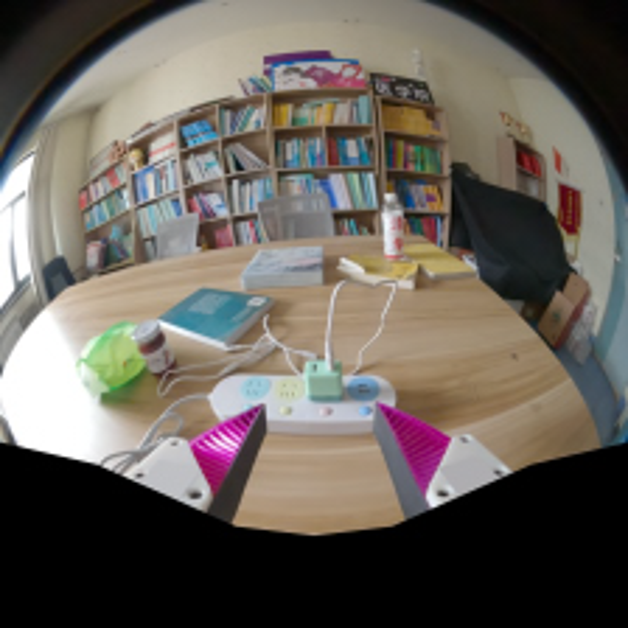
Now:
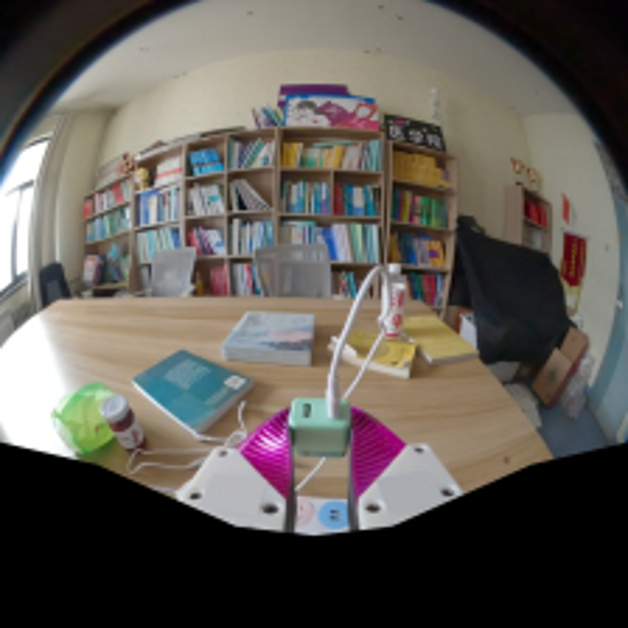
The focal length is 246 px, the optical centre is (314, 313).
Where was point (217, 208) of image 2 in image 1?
[215, 173]
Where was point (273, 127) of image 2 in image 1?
[261, 93]
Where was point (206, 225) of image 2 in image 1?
[205, 190]
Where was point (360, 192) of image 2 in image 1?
[353, 143]
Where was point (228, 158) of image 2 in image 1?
[220, 126]
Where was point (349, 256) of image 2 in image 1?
[348, 203]
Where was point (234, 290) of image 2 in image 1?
[239, 248]
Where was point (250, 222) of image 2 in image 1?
[249, 181]
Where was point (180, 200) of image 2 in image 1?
[177, 171]
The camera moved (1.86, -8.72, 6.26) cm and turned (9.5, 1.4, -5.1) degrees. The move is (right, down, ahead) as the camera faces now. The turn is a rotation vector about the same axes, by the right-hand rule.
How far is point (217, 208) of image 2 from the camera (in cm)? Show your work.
Same point in image 1: (215, 173)
Lens distortion: too large to triangulate
Depth: about 169.7 cm
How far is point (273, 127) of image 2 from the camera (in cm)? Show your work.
Same point in image 1: (261, 93)
Lens distortion: too large to triangulate
Depth: about 141.3 cm
